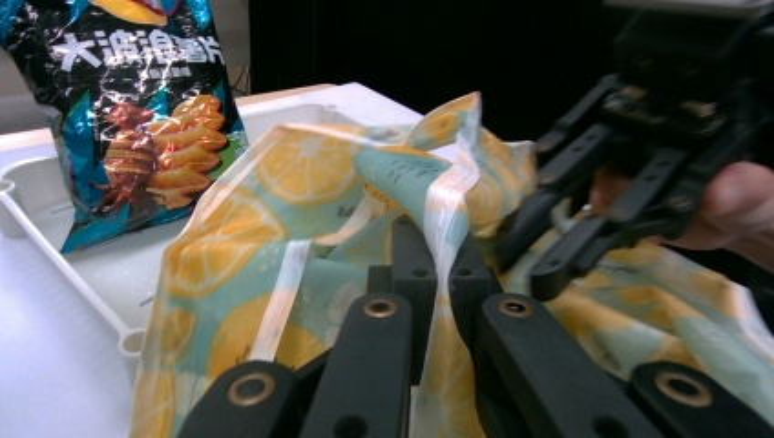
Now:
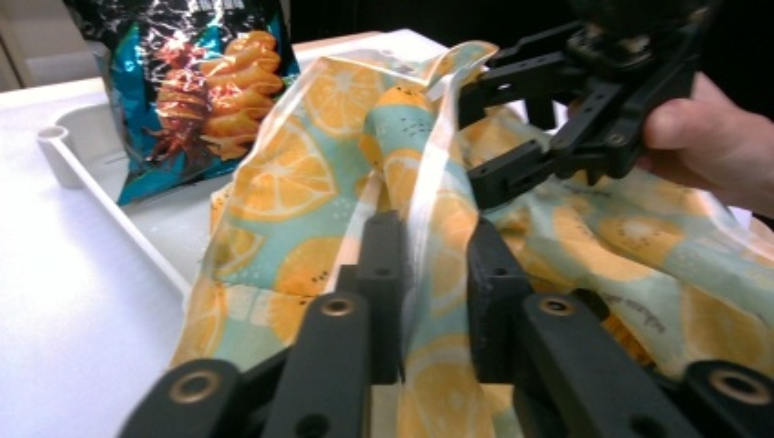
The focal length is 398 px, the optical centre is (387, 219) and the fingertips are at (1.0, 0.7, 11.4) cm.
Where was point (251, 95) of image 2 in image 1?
[195, 151]
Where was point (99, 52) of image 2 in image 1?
[51, 114]
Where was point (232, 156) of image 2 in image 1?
[177, 205]
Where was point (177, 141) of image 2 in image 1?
[124, 193]
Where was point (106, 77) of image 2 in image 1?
[57, 136]
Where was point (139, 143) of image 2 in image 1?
[86, 195]
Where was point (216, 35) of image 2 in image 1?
[164, 99]
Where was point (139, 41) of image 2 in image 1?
[90, 105]
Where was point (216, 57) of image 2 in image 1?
[163, 119]
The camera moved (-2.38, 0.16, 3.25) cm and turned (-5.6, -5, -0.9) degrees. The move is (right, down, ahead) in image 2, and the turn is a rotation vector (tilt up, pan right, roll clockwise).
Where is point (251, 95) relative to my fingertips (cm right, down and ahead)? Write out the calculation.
Match in image 1: (195, 151)
Lens distortion: small
Corrected for the turn = (195, 151) rotated by (5.6, 5, 0.9) degrees = (234, 111)
Shift in x = 234 - 251 = -17 px
Pixels from centre = 234 - 387 = -153 px
Depth = (focal length · move right - pixels from centre · move ahead) / shift = (398 · (-2.38) - (-153) · 3.25) / (-17) = (-947.24 - (-497.25)) / (-17) = -449.99 / (-17) = 26.5 cm
Right of the camera = (x - centre x) · depth / focal length = (251 - 387) · 26.5 / 398 = -9.1 cm
Down from the camera = (y - centre y) · depth / focal length = (95 - 219) · 26.5 / 398 = -8.3 cm
Offset = (right, down, depth) - fingertips = (-9.1, -8.3, 26.5) - (1.0, 0.7, 11.4) = (-10.1, -9.0, 15.1) cm
If I closed now, would that point be between the fingertips? no
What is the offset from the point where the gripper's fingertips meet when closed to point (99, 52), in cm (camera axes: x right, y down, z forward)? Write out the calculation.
Match in image 1: (51, 114)
Lens distortion: small
Corrected for the turn = (51, 114) rotated by (5.6, 5, 0.9) degrees = (99, 75)
Shift in y = 75 - 52 = 23 px
Pixels from centre = 75 - 219 = -144 px
Depth = (focal length · move down - pixels from centre · move ahead) / shift = (398 · 0.16 - (-144) · 3.25) / 23 = (63.68 - (-468)) / 23 = 531.68 / 23 = 23.1 cm
Right of the camera ≈ -16.9 cm
Down from the camera ≈ -9.9 cm
Offset = (right, down, depth) - fingertips = (-16.9, -9.9, 23.1) - (1.0, 0.7, 11.4) = (-17.9, -10.6, 11.7) cm
If I closed now, would that point be between the fingertips? no
